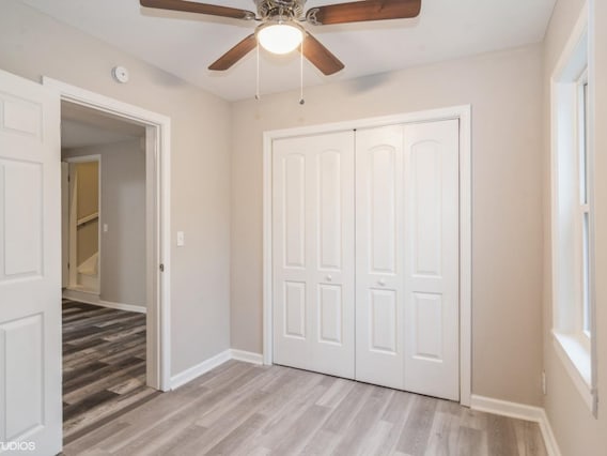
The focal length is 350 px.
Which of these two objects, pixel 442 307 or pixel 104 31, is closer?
pixel 104 31

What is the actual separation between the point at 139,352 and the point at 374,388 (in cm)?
233

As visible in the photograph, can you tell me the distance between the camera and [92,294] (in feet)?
18.1

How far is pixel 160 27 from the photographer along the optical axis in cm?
213

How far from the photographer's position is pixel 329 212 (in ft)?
9.97

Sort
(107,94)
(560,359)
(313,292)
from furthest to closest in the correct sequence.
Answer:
1. (313,292)
2. (107,94)
3. (560,359)

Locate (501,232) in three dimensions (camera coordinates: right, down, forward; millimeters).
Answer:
(1355, 33, 2485)

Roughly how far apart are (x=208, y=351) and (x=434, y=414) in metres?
1.90

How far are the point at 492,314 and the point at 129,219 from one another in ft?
15.5

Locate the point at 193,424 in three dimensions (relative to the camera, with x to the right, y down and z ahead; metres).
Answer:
(-0.72, 1.28, 2.28)

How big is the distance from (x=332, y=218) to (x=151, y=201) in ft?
4.85

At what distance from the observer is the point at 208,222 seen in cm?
318

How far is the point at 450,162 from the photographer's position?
2631 mm

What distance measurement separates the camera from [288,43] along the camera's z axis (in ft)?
5.40

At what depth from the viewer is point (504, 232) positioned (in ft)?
8.13

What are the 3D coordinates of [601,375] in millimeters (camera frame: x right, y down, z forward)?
(1045, 517, 1291)

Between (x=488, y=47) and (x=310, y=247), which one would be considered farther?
(x=310, y=247)

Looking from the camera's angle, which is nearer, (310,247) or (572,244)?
(572,244)

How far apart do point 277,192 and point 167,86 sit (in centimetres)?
125

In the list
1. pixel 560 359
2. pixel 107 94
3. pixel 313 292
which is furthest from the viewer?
pixel 313 292

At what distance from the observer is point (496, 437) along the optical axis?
7.20ft

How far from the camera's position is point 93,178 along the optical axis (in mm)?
6635

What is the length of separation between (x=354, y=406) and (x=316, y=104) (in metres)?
2.41
